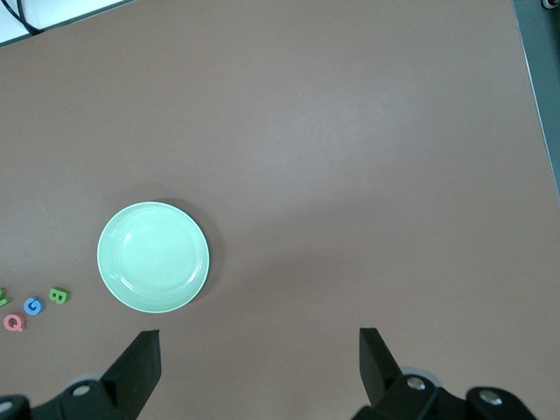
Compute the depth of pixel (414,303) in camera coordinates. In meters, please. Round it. The camera is 0.61 m from pixel (414,303).
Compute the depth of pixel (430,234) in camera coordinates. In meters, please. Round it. The camera is 0.60 m from pixel (430,234).
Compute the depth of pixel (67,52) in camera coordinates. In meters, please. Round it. The camera is 0.58 m from pixel (67,52).
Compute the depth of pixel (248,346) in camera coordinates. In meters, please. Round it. The camera is 0.63 m from pixel (248,346).
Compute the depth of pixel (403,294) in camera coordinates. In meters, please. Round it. The camera is 0.61 m from pixel (403,294).
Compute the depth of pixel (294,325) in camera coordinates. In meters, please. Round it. The camera is 0.62 m from pixel (294,325).
